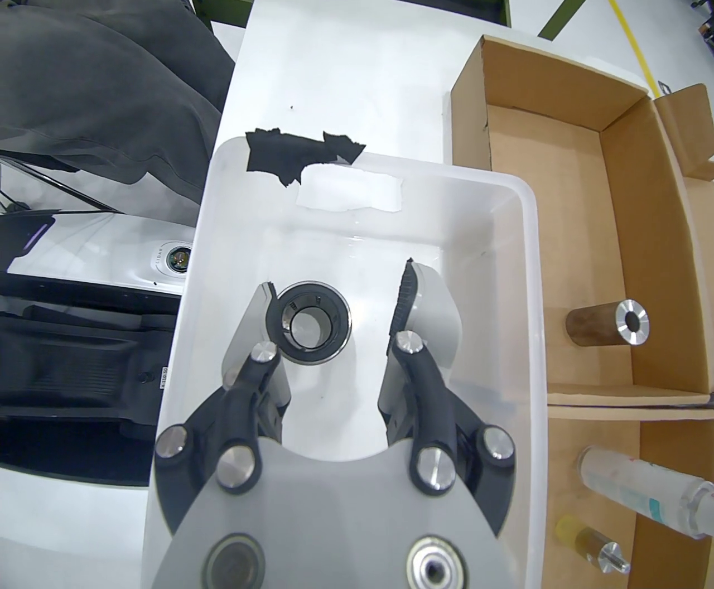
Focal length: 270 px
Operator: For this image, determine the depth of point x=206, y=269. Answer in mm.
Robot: 137 mm.
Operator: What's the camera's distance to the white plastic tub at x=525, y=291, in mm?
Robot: 154 mm.
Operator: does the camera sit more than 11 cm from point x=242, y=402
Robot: No.
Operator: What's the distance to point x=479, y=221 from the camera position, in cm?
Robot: 20.0 cm.
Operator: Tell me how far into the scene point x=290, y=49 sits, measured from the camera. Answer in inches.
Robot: 11.3 in.
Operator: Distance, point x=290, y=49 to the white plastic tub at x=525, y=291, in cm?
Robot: 34.5 cm.
